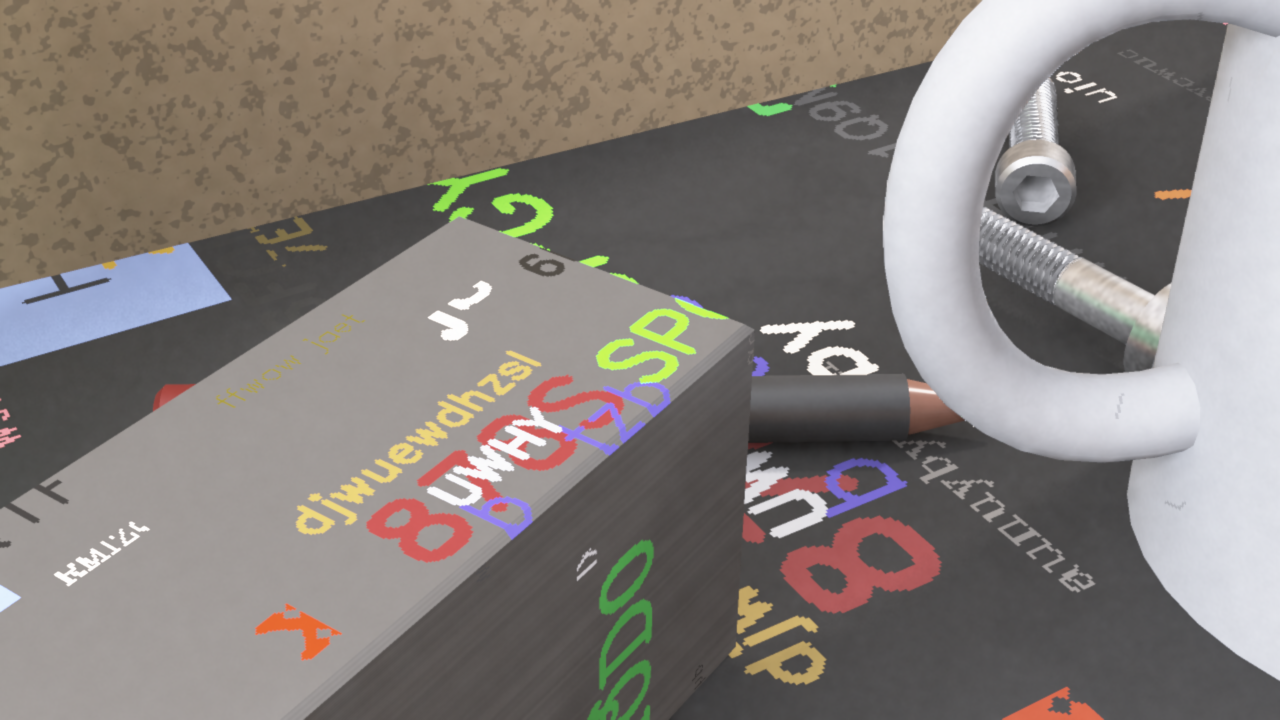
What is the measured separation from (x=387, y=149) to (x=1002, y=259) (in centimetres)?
9.8

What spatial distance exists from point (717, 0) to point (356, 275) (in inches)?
3.17

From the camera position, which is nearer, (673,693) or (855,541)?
(673,693)

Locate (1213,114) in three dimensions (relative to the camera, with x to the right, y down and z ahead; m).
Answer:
(0.062, -0.027, 0.191)

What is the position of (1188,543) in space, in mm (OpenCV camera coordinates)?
(63, 21, 202)

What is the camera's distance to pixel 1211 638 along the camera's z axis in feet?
0.661

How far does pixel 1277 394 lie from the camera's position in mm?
183

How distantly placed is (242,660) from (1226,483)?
112 millimetres

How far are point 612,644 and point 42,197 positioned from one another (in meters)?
0.130

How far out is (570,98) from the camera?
0.958ft

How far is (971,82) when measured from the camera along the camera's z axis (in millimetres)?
169

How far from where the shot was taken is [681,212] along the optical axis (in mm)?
280

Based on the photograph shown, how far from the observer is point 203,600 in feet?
0.458

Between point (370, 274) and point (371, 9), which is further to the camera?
point (371, 9)

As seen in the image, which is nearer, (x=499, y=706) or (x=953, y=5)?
(x=499, y=706)

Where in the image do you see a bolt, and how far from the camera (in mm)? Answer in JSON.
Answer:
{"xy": [1036, 165], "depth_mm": 271}

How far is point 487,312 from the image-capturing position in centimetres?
17.4

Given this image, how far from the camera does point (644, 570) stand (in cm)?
17.1
